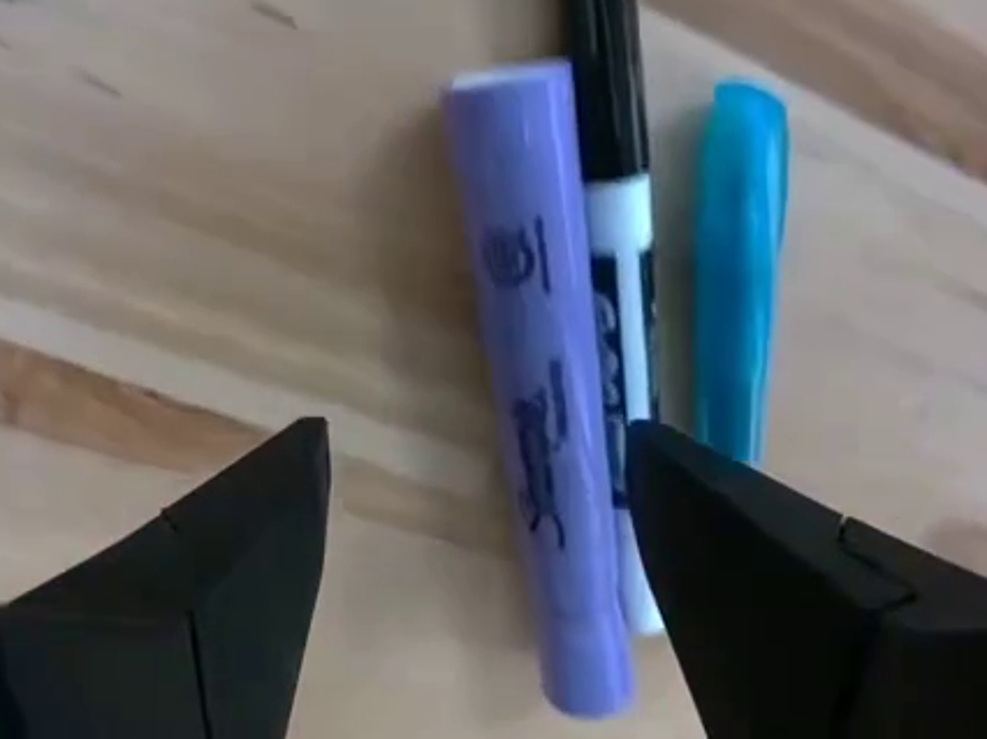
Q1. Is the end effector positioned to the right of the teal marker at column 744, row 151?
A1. no

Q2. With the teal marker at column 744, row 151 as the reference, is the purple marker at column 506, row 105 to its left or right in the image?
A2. left

